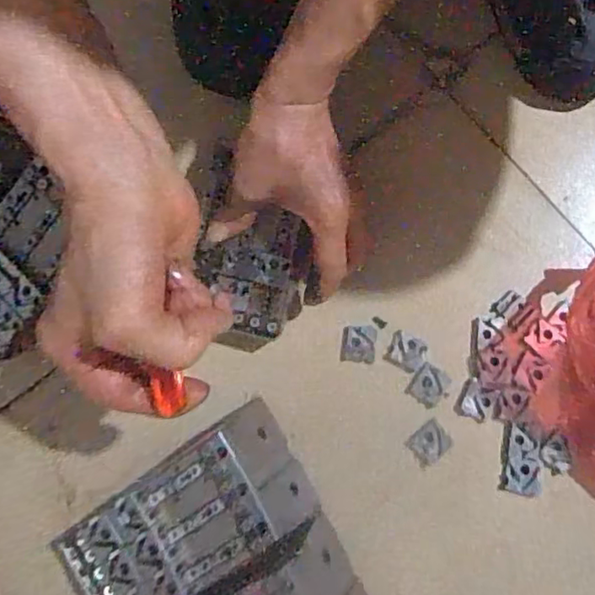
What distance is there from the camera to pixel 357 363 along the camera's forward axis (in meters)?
0.466

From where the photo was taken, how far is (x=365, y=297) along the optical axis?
0.471m

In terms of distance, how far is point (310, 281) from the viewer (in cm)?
41.8

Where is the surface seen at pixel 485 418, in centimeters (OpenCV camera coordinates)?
(14.0, 8.8, 45.0)

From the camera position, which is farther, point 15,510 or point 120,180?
point 15,510

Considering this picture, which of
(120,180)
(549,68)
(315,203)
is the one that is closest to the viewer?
(120,180)

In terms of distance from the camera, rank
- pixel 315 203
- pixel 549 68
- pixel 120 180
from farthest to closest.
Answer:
pixel 549 68, pixel 315 203, pixel 120 180

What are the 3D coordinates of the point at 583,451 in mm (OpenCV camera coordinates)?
(208, 110, 434)

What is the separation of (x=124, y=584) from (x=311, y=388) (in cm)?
16.5

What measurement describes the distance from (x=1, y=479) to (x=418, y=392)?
30.4 cm

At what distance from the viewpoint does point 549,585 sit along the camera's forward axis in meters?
0.438

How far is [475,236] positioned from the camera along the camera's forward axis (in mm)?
472

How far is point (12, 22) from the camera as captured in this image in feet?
0.893

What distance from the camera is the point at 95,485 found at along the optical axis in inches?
18.93

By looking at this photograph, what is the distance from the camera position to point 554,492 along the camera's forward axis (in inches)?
17.31

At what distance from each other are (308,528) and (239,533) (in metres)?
0.046

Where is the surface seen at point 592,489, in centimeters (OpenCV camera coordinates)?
(21.2, 13.6, 43.3)

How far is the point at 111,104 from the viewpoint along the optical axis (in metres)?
0.293

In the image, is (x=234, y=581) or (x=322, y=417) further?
(x=322, y=417)

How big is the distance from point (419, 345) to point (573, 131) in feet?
0.733

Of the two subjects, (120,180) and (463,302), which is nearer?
(120,180)

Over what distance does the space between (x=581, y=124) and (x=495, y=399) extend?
239 mm

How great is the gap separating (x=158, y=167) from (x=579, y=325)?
0.331 m
